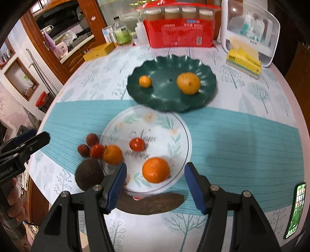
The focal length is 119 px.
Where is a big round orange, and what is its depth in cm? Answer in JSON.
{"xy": [155, 170], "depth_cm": 17.5}
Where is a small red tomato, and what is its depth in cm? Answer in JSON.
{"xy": [137, 144], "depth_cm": 21.5}
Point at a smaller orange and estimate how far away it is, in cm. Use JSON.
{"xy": [112, 154], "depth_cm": 20.4}
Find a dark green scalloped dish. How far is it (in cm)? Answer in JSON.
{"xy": [168, 100], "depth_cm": 26.7}
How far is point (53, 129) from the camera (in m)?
0.322
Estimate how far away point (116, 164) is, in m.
0.213
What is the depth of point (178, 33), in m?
0.337
